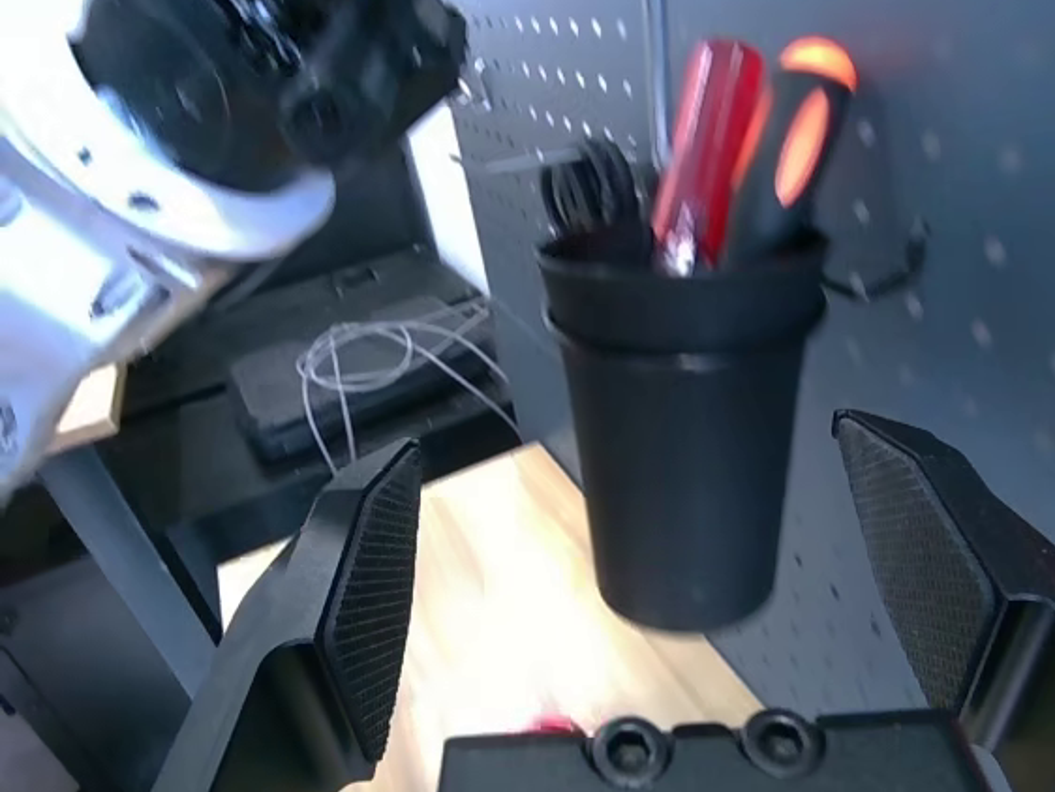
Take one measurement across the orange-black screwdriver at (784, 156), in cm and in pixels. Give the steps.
Real span ~ 2.2 cm
Edges: (744, 144), (823, 169)
Span in pixels = sqrt((823 - 744)**2 + (169 - 144)**2) = 83 px
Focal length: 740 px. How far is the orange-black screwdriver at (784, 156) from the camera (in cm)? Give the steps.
Depth = focal length * real span / span in pixels = 740 * 2.2 / 83 = 19.6 cm
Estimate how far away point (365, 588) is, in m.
0.10
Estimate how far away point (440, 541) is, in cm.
56.6
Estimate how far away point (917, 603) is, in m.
0.10
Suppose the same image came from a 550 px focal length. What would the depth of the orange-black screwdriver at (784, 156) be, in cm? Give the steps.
Depth = focal length * real span / span in pixels = 550 * 2.2 / 83 = 14.6 cm
